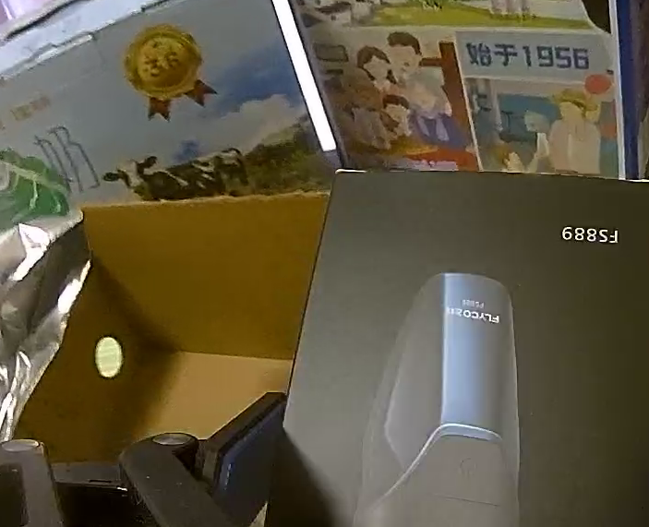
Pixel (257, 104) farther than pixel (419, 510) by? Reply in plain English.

Roughly 30.6 centimetres farther from the camera.

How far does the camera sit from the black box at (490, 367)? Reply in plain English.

Estimated at 12.3 centimetres.

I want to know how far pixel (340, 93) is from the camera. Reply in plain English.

Roughly 47.9 centimetres from the viewpoint.

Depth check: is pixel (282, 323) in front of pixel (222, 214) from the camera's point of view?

no

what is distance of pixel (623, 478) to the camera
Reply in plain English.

The depth is 10.8 centimetres.

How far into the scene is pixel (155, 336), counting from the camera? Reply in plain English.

Around 44.4 centimetres.

